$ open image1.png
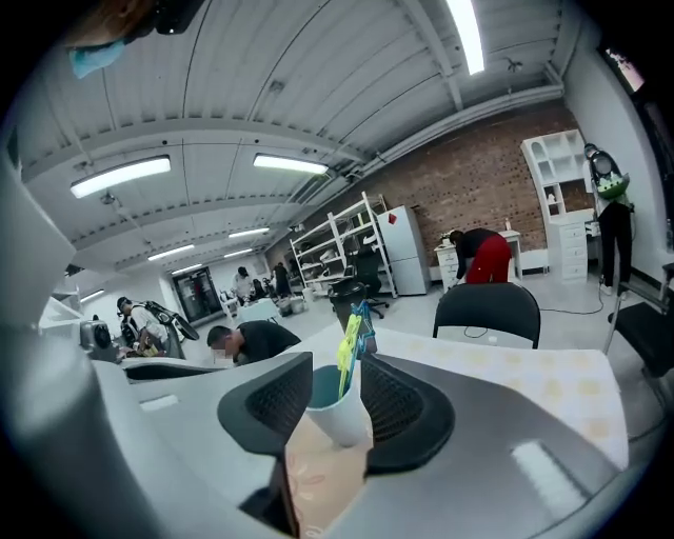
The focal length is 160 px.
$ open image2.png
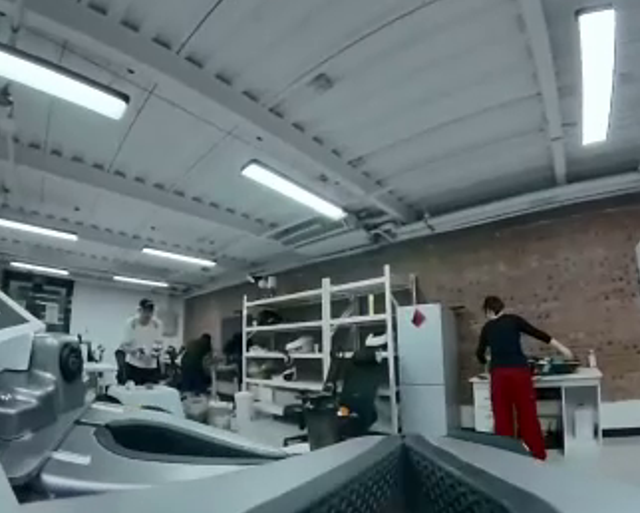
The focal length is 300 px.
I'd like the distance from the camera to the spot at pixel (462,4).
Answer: 4.2 ft
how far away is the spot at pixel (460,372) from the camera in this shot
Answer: 9.7 ft
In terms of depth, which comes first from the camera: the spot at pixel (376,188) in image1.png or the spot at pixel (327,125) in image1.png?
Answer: The spot at pixel (327,125) in image1.png
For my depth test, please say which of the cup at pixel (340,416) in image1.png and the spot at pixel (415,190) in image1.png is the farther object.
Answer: The spot at pixel (415,190) in image1.png
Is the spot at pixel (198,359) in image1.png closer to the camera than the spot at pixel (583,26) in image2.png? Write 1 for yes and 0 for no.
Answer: 0
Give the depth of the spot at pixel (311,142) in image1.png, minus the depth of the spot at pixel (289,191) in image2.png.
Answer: -3.2 ft
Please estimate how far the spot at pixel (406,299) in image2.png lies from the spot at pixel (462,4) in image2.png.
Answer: 10.3 ft
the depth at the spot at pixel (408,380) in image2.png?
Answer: 9.4 ft
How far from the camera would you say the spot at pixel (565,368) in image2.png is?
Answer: 6.5 ft
